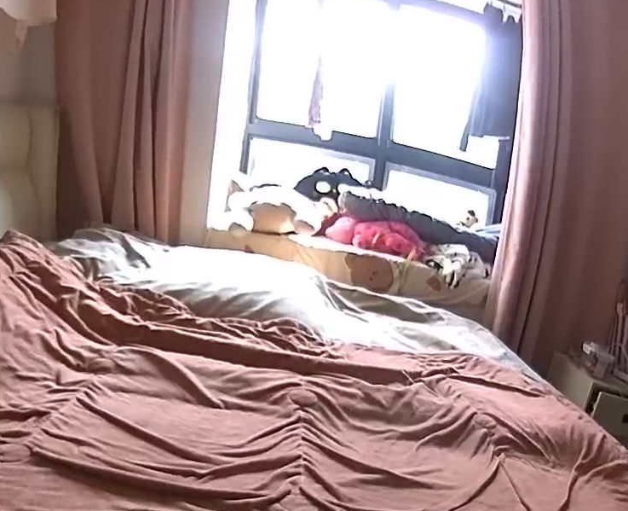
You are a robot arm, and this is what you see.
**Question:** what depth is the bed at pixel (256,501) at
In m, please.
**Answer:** Approximately 0.587 m.

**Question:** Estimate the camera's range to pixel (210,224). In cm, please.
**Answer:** Approximately 211.3 cm.

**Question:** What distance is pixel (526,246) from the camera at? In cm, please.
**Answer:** Approximately 197.3 cm.

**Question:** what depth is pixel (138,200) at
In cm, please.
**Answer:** Approximately 201.2 cm.

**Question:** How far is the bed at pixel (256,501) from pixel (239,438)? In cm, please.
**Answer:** Approximately 18.9 cm.

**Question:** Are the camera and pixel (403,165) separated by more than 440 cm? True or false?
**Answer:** False.

